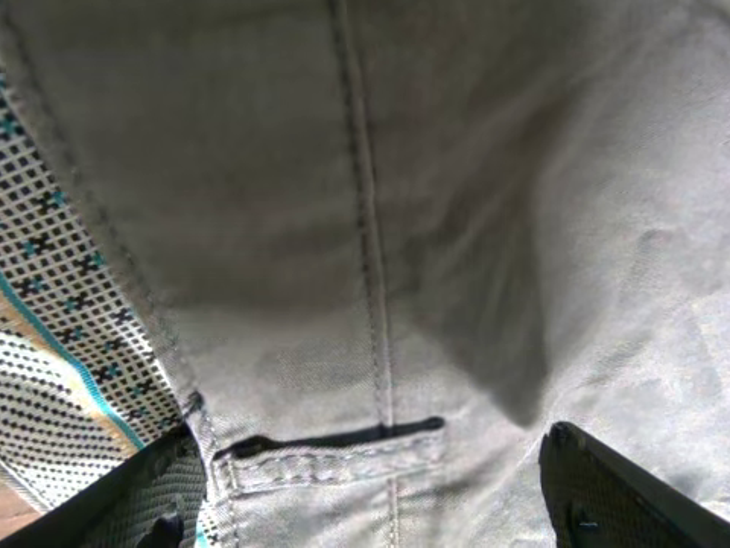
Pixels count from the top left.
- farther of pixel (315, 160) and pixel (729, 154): pixel (729, 154)
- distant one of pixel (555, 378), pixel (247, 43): pixel (555, 378)
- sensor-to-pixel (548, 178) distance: 9.8 centimetres
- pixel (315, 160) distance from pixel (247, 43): 2.0 centimetres
